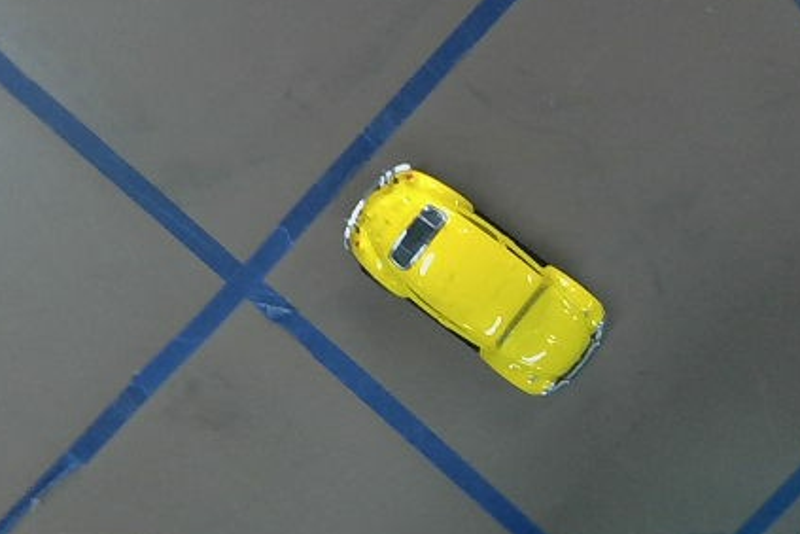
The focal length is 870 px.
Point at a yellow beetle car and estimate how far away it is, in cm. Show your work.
Position in the image: (418, 235)
Opposite edges: (366, 198), (583, 362)
Size in pixels = √((583 − 366)² + (362 − 198)²) = 272 px
Actual size ≈ 11.0 cm
Depth = focal length × actual size ÷ size in pixels = 870 × 11.0 ÷ 272 = 35.2 cm
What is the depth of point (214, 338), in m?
0.363
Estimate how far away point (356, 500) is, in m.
0.375
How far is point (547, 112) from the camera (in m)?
0.358
